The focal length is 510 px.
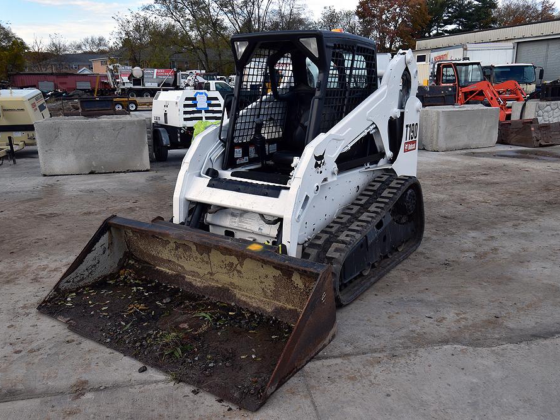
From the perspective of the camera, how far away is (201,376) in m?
3.16

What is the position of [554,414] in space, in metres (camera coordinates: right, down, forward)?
(1.52, 1.13, 2.84)

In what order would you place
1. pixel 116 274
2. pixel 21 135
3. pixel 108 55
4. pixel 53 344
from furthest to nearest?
pixel 108 55
pixel 21 135
pixel 116 274
pixel 53 344

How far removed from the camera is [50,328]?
384 centimetres

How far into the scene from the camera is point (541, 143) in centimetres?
1300

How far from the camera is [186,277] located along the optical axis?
4180 millimetres

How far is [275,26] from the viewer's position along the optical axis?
42.7m

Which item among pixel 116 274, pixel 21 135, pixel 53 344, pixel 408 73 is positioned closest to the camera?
pixel 53 344

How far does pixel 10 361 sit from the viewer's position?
3.41 meters

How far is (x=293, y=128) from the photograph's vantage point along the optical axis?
17.1ft

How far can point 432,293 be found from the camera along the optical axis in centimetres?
444

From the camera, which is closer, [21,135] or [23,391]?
[23,391]

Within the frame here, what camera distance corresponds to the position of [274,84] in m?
5.16

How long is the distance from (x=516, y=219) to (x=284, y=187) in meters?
3.92

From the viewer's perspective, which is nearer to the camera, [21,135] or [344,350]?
[344,350]

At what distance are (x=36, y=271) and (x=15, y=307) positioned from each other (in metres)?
0.87

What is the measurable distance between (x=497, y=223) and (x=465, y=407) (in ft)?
13.4

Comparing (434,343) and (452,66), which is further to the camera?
(452,66)

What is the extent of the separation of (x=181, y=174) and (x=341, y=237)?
162cm

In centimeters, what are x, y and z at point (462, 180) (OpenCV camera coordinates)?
(326, -53, 916)

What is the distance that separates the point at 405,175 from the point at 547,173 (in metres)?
5.68

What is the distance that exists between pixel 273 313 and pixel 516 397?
5.36 feet

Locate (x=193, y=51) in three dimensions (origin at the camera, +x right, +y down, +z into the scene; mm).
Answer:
(-7641, -13949, 44574)
